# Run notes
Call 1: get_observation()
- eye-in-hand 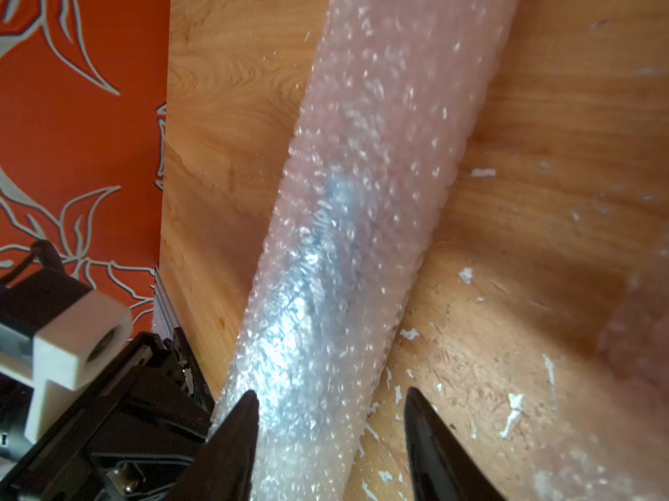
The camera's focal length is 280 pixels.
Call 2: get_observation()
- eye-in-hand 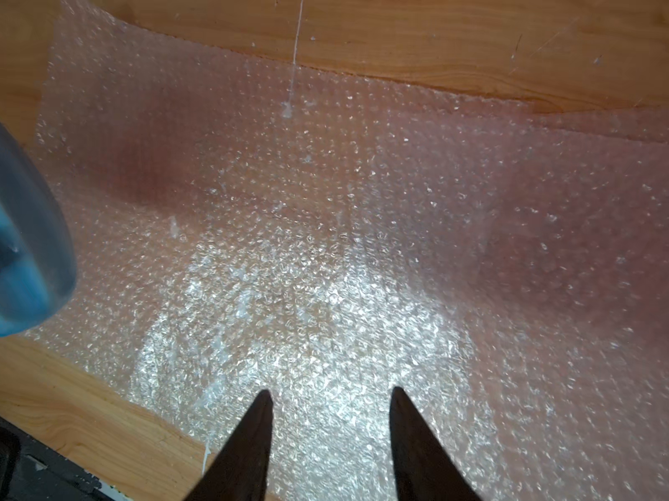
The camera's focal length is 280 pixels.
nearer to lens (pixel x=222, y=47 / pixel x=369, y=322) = pixel x=369, y=322
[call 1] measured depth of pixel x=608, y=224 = 3.8in
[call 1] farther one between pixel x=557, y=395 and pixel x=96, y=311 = pixel x=96, y=311
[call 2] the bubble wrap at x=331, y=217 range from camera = 8.7in
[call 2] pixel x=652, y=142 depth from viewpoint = 7.1in
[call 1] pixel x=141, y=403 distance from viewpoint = 6.8in
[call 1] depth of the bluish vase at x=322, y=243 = 5.1in
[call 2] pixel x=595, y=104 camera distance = 7.4in
